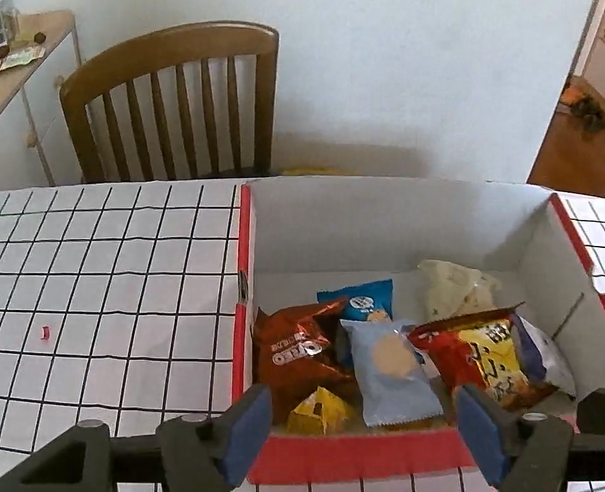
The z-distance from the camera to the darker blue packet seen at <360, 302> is 38.5 cm.
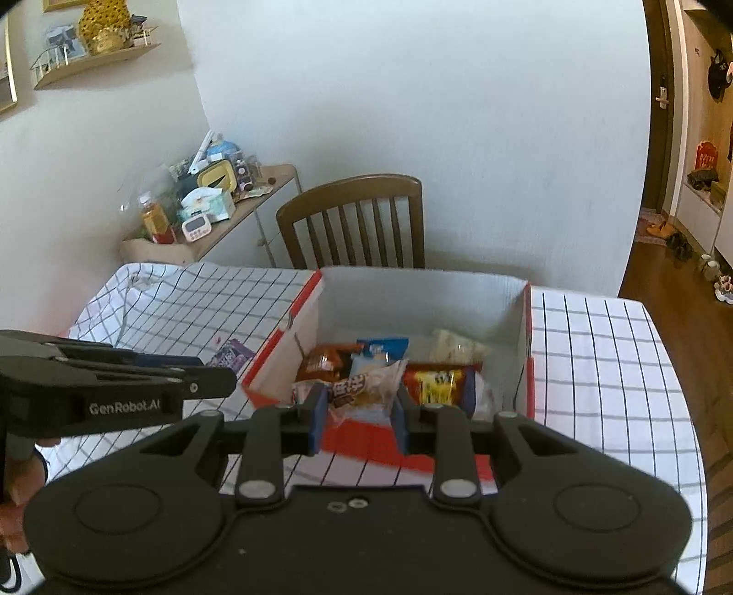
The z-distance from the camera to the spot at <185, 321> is 62.1 cm.
